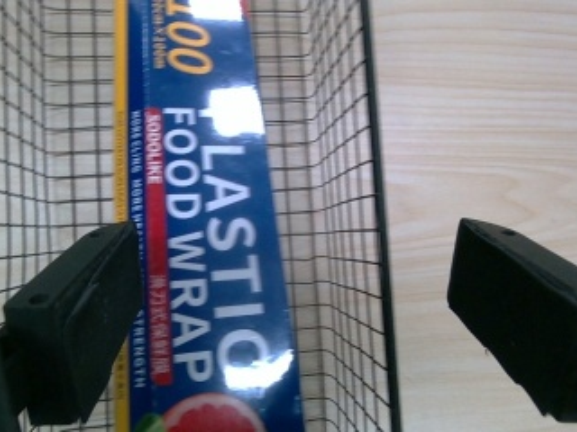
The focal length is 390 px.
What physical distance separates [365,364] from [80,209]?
0.598 ft

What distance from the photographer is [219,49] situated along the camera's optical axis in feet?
0.451

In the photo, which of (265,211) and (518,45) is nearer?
(265,211)

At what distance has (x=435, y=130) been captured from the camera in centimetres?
24.8

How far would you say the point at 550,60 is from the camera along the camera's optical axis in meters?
0.269

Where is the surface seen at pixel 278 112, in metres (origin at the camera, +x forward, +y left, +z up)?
(0.227, 0.006, 0.060)

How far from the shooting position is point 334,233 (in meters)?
0.230

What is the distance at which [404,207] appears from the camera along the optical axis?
0.241 meters

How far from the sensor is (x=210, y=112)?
131 millimetres

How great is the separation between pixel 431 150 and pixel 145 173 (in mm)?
185

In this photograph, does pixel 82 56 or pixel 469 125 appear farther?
pixel 469 125

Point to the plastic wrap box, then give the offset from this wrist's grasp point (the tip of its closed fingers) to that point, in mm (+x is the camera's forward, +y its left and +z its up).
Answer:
(210, 216), offset (8, 26, 7)

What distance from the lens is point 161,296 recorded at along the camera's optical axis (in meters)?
0.114

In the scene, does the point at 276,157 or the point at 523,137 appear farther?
the point at 523,137

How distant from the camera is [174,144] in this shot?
0.126 meters

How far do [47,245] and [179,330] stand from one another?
126mm

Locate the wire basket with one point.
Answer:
(343, 180)

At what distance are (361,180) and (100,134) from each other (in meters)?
0.149

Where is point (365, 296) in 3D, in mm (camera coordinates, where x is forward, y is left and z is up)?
(234, -44, -47)
